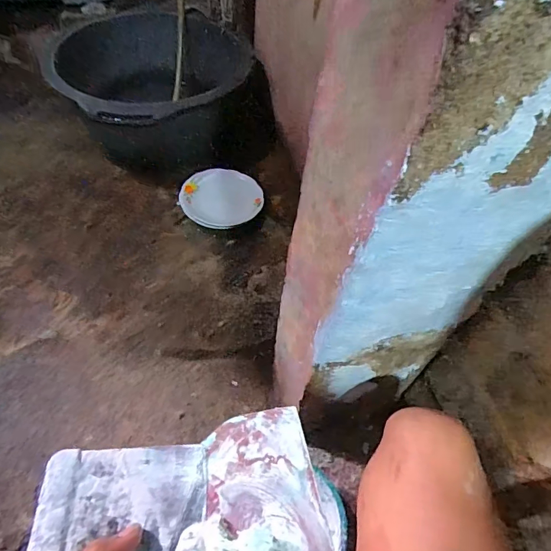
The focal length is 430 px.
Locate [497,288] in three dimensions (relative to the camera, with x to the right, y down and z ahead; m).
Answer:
(0.235, 0.014, 0.457)

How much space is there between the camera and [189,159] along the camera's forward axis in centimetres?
115.8

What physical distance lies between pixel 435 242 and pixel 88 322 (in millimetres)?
760

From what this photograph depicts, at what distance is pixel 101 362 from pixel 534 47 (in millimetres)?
834

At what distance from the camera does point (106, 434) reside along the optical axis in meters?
0.749

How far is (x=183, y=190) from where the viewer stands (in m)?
1.121

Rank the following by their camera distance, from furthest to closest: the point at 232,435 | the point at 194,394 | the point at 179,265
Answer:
the point at 179,265 > the point at 194,394 > the point at 232,435

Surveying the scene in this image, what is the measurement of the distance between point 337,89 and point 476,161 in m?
0.116

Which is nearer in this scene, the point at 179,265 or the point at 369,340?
the point at 369,340

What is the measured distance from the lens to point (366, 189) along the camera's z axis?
1.040 feet

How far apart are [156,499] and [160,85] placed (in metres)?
1.060

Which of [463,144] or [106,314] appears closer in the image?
[463,144]

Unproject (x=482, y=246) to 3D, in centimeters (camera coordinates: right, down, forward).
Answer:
(17.4, -2.4, 36.5)

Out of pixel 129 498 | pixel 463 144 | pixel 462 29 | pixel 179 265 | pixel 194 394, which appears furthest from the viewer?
pixel 179 265

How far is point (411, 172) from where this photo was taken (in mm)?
267

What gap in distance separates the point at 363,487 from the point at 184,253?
0.744 metres

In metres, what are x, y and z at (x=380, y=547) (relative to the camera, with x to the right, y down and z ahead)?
(0.101, 0.262, 0.415)

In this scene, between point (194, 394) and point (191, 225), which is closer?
point (194, 394)

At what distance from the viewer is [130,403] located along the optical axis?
2.621 ft

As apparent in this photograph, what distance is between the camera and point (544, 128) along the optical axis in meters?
0.264

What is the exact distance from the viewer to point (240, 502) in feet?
0.947

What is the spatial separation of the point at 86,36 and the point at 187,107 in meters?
0.280

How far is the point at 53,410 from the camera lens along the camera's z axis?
0.755 meters
